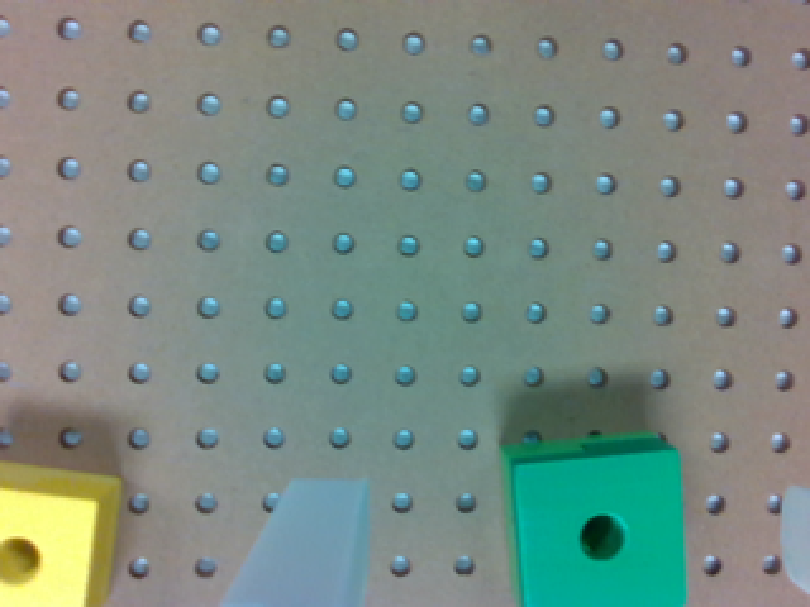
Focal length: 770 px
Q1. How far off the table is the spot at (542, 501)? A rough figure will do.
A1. It's 31 millimetres up.

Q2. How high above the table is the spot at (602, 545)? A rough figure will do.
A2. Its height is 21 millimetres.

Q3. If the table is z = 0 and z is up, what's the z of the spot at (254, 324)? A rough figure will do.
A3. Its height is 0 millimetres.

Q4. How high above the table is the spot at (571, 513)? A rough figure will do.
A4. Its height is 31 millimetres.

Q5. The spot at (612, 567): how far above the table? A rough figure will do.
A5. It's 31 millimetres up.

